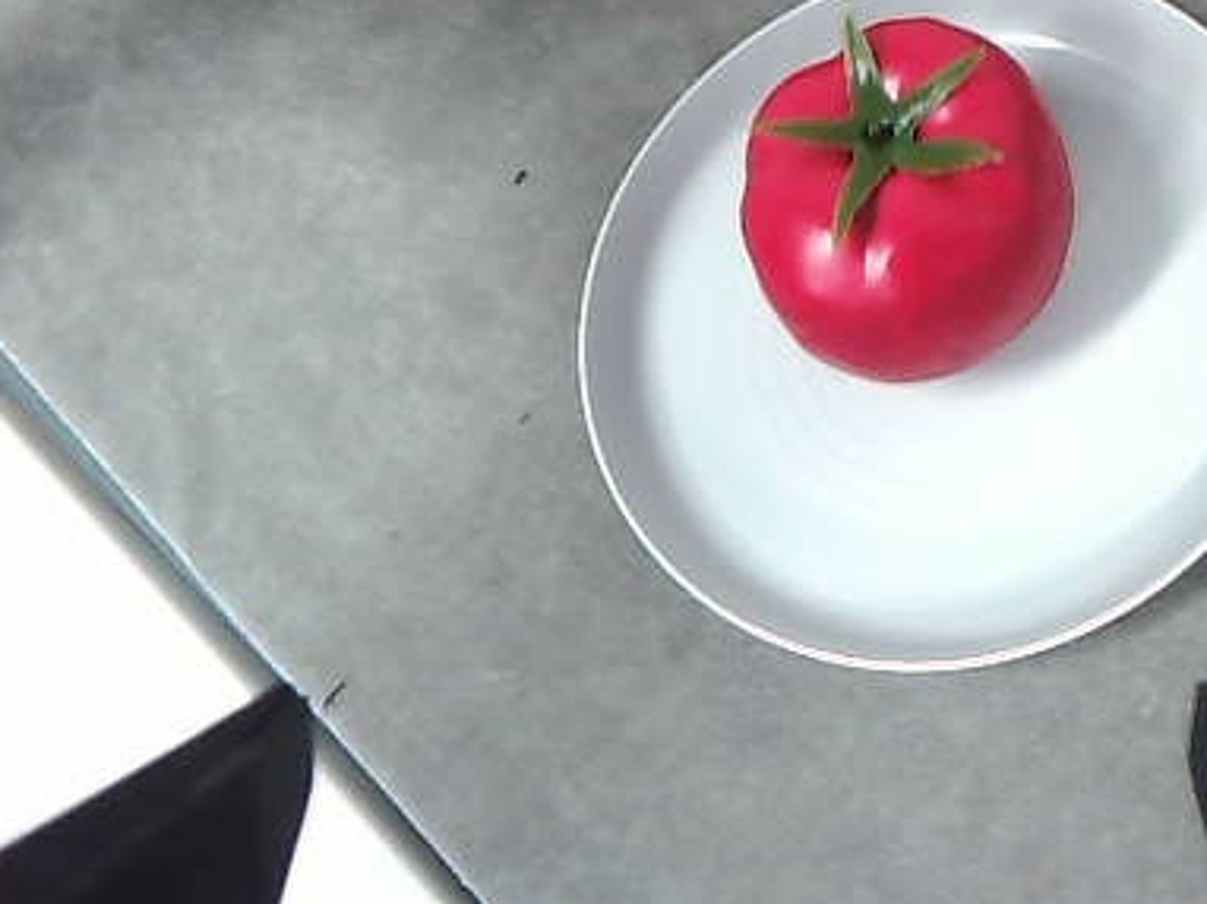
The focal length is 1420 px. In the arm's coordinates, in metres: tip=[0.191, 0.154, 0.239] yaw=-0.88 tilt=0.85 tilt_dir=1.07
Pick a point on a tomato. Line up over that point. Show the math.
Tomato: at (905, 200)
Spot straight below the gripper: (1134, 896)
Offset right in the image: about -0.025 m
Offset up in the image: about 0.138 m
Image right, in the arm's axes = (cos(yaw), sin(yaw)) = (cos(-0.88), sin(-0.88)) = (0.637, -0.771)
Image up, in the arm's axes = (-sin(yaw), cos(yaw)) = (0.771, 0.637)
Move = offset right * image right + offset up * image up = -0.025 * (0.637, -0.771) + 0.138 * (0.771, 0.637) = (0.090, 0.107) m
New position = tip + move = (0.191, 0.154) + (0.090, 0.107) = (0.281, 0.261) m
Length of the move = sqrt(0.090^2 + 0.107^2) = 0.140 m
Lined up before moving (within 0.02 m)? 0.140 >= 0.02, so no
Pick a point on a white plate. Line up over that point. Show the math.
White plate: at (968, 516)
Spot straight below the gripper: (1134, 896)
Offset right in the image: about -0.030 m
Offset up in the image: about 0.086 m
Image right, in the arm's axes = (cos(yaw), sin(yaw)) = (cos(-0.88), sin(-0.88)) = (0.637, -0.771)
Image up, in the arm's axes = (-sin(yaw), cos(yaw)) = (0.771, 0.637)
Move = offset right * image right + offset up * image up = -0.030 * (0.637, -0.771) + 0.086 * (0.771, 0.637) = (0.047, 0.078) m
New position = tip + move = (0.191, 0.154) + (0.047, 0.078) = (0.238, 0.232) m
Length of the move = sqrt(0.047^2 + 0.078^2) = 0.091 m
Lined up before moving (within 0.02 m)? 0.091 >= 0.02, so no
